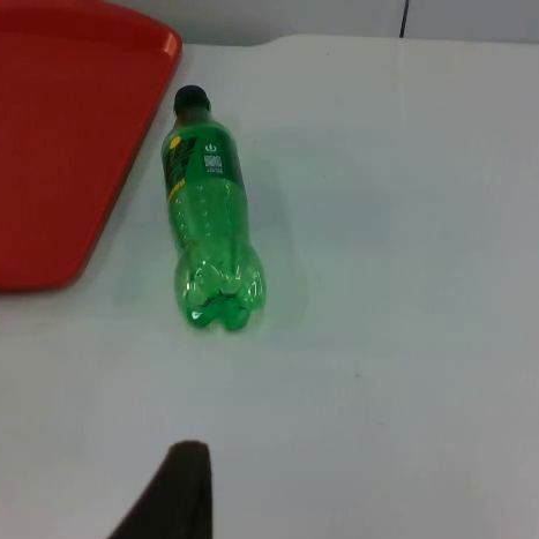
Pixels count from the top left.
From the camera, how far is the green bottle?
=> 45.8 cm
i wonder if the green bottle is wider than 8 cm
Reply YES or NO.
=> NO
